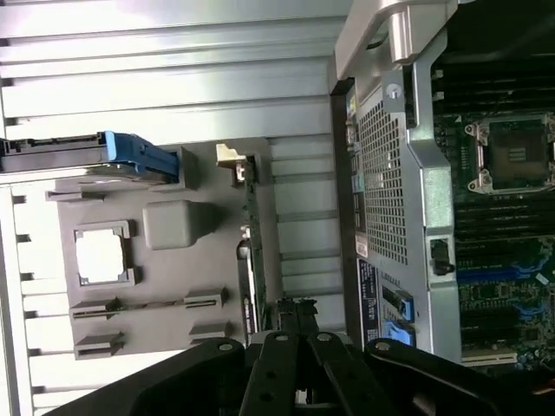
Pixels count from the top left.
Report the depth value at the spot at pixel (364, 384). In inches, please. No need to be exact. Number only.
3

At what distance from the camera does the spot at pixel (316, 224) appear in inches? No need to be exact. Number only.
14

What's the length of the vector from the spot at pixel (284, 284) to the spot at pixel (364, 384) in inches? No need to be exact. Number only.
11

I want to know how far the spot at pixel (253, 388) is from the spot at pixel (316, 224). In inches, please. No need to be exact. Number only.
11

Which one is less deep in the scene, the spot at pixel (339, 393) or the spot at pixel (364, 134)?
spot at pixel (339, 393)

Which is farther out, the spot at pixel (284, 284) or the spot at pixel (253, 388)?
spot at pixel (284, 284)

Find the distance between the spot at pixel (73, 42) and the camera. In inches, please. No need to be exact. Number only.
14

